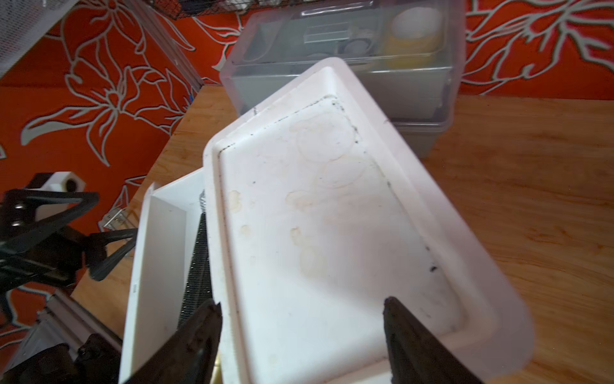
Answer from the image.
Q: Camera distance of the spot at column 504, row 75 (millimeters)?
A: Approx. 446mm.
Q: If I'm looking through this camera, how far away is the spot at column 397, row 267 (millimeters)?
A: Approx. 166mm.
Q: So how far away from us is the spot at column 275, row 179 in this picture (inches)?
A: Approx. 9in.
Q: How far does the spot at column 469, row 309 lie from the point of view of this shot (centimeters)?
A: Approx. 14cm.
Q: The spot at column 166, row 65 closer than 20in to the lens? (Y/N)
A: N.
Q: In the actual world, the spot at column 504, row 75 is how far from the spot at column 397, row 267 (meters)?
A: Approx. 0.53m.
